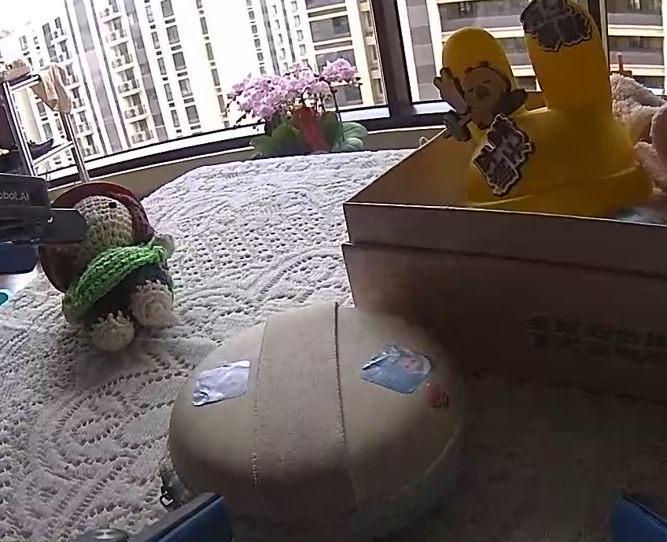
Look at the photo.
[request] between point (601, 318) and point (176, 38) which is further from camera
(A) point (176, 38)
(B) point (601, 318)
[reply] A
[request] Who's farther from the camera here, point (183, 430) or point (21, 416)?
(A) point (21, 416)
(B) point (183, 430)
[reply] A
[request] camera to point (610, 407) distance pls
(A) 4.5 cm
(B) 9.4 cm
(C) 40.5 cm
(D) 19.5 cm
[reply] D
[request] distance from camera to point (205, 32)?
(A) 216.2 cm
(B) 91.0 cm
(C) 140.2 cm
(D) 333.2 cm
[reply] A
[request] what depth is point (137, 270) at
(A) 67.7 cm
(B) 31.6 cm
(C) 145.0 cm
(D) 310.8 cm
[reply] B
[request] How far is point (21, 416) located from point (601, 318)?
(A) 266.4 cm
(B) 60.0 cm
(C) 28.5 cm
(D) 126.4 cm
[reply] C
